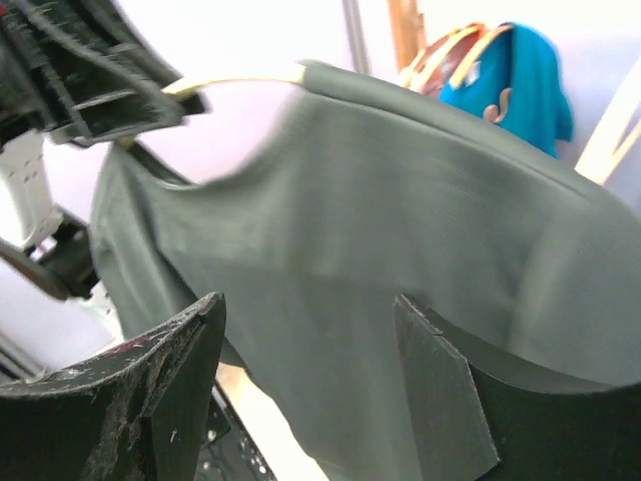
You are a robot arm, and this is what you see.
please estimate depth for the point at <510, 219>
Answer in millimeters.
Roughly 143 millimeters.

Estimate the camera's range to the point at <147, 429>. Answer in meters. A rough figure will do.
0.08 meters, roughly.

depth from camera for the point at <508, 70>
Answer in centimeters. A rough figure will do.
The camera is 53 centimeters from the point at <508, 70>.

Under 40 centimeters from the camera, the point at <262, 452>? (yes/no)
No.

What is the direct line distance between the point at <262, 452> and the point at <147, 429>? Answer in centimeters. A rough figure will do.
Close to 66 centimeters.

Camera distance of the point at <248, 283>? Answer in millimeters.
Approximately 248 millimeters.

